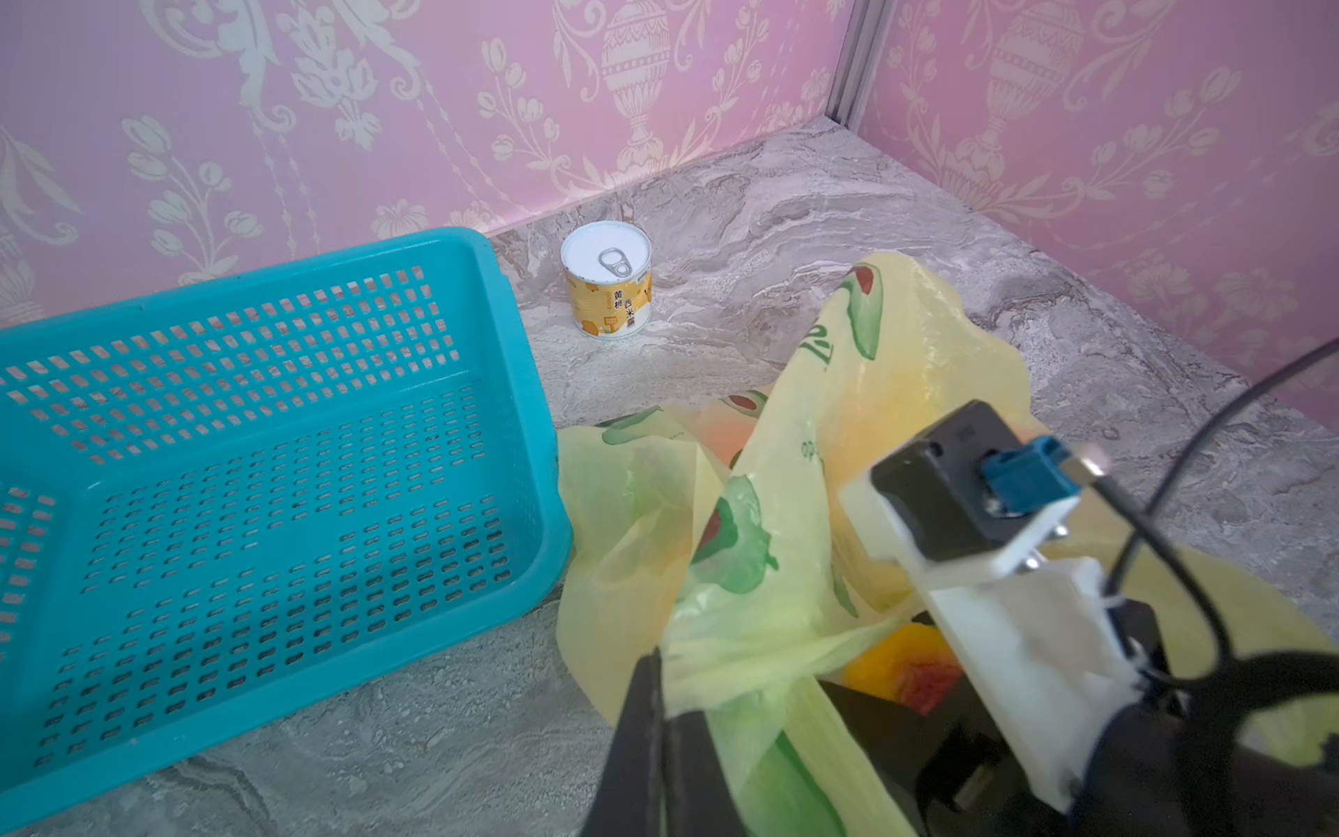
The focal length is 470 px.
estimated width of the can (cm): 6.8
